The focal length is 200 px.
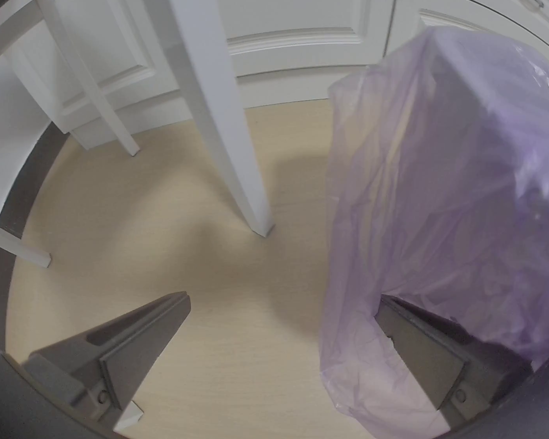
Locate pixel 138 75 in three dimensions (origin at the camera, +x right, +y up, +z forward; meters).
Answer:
(-0.272, 0.274, 0.293)

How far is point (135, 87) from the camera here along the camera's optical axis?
0.313 meters

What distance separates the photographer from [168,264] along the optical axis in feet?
0.912

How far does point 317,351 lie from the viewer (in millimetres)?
213

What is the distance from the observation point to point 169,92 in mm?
345

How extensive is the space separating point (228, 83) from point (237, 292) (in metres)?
0.231

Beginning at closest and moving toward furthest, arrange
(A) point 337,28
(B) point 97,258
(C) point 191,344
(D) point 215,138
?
(D) point 215,138 < (C) point 191,344 < (A) point 337,28 < (B) point 97,258

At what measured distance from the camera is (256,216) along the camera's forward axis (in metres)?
0.219

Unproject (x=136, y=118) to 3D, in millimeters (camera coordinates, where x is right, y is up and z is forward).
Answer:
(-329, 230, 389)

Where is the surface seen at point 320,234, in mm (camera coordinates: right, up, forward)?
(62, -20, 272)

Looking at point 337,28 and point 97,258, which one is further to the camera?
point 97,258

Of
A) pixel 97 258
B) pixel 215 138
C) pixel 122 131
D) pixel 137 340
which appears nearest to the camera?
pixel 137 340

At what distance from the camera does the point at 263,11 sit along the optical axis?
0.227 metres

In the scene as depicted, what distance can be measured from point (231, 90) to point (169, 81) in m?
0.346

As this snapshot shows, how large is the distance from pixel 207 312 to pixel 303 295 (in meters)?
0.124

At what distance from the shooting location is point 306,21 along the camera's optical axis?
0.799 feet

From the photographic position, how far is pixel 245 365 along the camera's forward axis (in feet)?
0.705

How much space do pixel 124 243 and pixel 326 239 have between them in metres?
0.327

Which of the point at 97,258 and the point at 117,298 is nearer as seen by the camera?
the point at 117,298

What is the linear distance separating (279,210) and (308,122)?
204mm

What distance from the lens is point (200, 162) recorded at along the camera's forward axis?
357 mm

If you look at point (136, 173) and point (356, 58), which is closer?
point (356, 58)

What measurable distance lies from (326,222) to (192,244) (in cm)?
19.4
